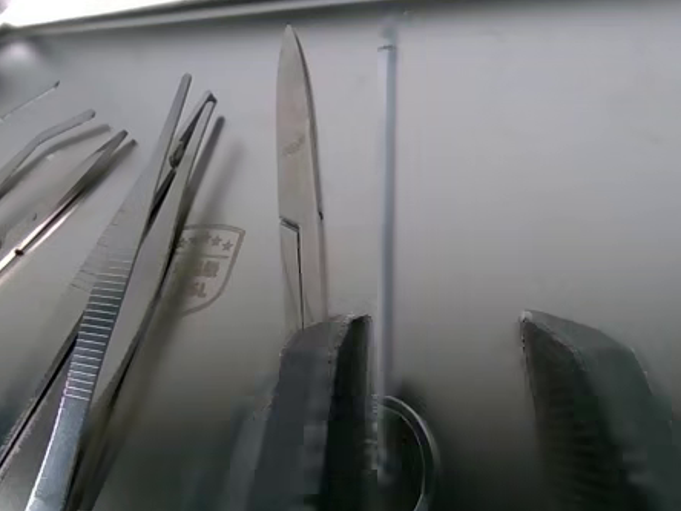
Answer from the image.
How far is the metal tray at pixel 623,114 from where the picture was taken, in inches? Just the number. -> 4.9
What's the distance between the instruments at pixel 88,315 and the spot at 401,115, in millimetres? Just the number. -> 82
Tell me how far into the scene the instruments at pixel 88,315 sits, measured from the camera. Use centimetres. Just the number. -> 13.2
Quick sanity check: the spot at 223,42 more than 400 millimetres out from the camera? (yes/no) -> no
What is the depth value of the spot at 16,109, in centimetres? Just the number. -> 18.3
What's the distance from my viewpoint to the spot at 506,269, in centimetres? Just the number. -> 11.5
